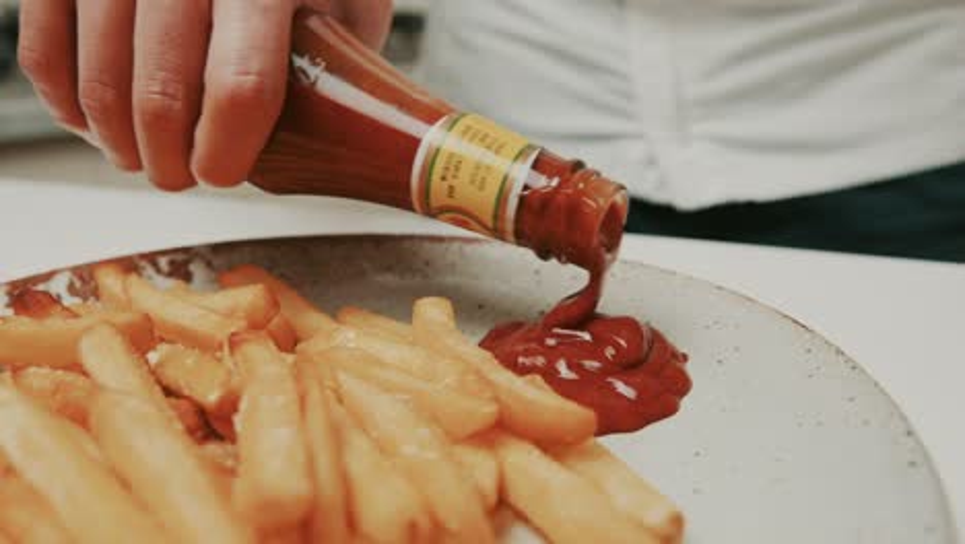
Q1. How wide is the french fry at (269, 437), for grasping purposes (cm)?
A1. 1.4 centimeters

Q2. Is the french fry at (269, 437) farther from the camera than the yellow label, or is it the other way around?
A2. The yellow label

